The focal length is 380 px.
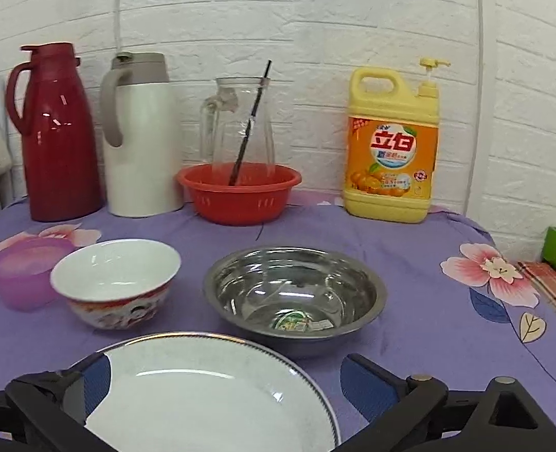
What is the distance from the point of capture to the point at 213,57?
2.087 feet

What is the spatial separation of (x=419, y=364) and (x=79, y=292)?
300 mm

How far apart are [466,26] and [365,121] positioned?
31.2 centimetres

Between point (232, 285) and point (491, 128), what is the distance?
0.602m

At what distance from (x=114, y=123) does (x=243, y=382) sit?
409 mm

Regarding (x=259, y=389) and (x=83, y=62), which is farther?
(x=83, y=62)

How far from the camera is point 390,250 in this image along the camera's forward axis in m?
0.486

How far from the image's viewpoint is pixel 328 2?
0.592 metres

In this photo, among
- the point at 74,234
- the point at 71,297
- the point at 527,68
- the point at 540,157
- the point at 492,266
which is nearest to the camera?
the point at 71,297

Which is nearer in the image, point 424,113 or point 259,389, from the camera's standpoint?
point 259,389

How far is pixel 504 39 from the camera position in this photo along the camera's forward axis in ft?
1.911

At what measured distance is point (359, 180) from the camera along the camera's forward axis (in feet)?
1.950

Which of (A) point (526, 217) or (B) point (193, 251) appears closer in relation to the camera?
(B) point (193, 251)

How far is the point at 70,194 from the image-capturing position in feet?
1.862

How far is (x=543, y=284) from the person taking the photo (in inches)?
23.17

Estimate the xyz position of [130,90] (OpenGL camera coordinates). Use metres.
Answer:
(-0.210, 0.205, -0.514)

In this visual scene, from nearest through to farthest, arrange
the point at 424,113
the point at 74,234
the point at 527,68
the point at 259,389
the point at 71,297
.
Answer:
1. the point at 259,389
2. the point at 71,297
3. the point at 74,234
4. the point at 424,113
5. the point at 527,68

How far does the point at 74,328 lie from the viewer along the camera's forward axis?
296mm

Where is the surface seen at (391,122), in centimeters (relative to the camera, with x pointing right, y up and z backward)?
(17.4, 15.7, -55.1)

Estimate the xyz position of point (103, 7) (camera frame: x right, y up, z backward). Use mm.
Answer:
(-316, 431, -599)

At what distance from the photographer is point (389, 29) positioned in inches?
23.69

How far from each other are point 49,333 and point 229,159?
36.1 centimetres

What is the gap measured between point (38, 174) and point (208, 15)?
0.405 m
